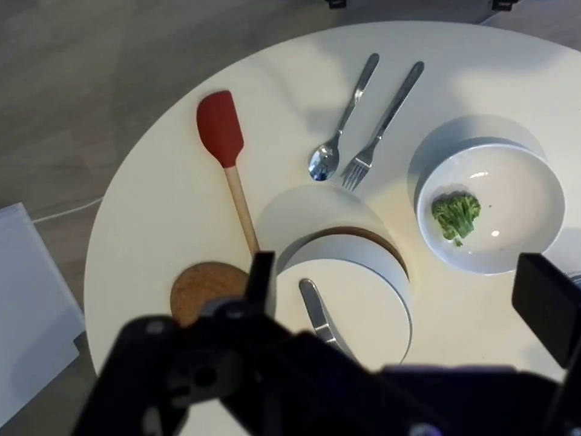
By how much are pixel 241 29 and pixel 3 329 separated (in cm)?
125.9

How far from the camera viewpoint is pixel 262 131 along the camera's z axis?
64.3 cm

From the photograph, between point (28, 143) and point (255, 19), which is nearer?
point (255, 19)

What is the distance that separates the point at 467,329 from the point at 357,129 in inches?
13.79

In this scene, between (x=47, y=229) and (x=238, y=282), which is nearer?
(x=238, y=282)

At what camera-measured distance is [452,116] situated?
0.58 metres

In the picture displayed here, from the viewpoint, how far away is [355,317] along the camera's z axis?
1.894ft

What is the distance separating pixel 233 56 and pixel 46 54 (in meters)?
0.64

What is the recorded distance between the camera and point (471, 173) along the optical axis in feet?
1.92

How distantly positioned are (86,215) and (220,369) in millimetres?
1716

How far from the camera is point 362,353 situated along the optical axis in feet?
1.95

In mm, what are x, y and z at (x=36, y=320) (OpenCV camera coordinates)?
(-929, 375, 1675)

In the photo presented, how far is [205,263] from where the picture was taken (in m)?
0.74

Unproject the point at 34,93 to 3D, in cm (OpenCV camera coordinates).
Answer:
(-86.7, -42.2, 155.3)

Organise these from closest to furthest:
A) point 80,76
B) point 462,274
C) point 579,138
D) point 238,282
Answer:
point 579,138 → point 462,274 → point 238,282 → point 80,76

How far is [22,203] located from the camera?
5.638ft

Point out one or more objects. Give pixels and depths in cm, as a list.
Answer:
- red spatula (220,127): 63.0 cm
- white bowl (518,235): 59.3 cm

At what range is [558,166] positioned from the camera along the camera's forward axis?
1.854 feet
